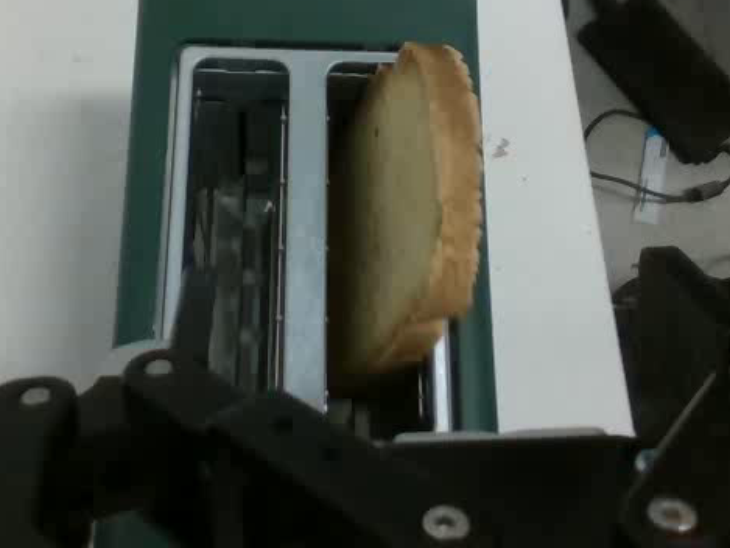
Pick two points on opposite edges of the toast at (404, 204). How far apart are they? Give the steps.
Physical size ≈ 10.6 cm
Edge pixels: (404, 44), (404, 366)
Size in the image = 366 - 44 = 322 px
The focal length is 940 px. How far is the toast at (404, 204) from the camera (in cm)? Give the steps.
Distance from the camera = focal length * physical size / size in the image = 940 * 10.6 / 322 = 30.9 cm
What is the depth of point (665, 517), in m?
0.093
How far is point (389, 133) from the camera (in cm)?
32.2
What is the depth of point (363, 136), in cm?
35.3
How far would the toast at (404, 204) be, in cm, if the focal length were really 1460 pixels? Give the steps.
Distance from the camera = focal length * physical size / size in the image = 1460 * 10.6 / 322 = 48.1 cm
